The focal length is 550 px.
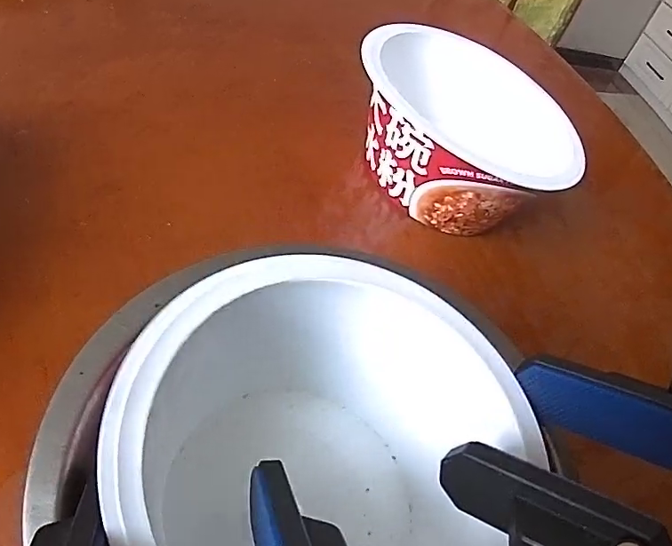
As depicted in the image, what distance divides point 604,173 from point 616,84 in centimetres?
286.3

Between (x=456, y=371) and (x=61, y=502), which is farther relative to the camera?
(x=456, y=371)

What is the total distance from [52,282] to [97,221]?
32 millimetres

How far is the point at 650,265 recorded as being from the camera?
11.73 inches

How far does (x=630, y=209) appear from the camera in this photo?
325 millimetres

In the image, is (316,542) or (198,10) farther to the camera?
(198,10)

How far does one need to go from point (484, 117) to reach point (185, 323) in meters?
0.214

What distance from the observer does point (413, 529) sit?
14.1 centimetres

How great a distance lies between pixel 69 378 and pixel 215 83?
0.622ft

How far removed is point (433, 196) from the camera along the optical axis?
0.222 metres

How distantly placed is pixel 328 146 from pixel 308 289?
13.8 cm

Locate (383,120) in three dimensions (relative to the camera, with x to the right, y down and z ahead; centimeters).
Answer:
(2.1, -6.2, 21.7)

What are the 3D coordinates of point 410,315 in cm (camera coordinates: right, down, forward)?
(1.9, 1.1, 13.9)

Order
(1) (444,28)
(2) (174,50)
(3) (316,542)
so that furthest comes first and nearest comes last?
(1) (444,28) → (2) (174,50) → (3) (316,542)

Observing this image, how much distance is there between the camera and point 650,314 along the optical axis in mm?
271

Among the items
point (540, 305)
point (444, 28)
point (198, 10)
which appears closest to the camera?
point (540, 305)

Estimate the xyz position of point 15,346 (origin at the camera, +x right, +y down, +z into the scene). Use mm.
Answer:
(-102, 22, 152)

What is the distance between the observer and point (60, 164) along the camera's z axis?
0.654 feet

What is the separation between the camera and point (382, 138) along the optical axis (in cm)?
22.5

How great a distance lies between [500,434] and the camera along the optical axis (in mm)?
131

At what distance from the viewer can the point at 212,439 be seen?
134mm

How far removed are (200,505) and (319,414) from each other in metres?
0.043

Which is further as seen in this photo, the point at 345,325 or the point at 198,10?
the point at 198,10
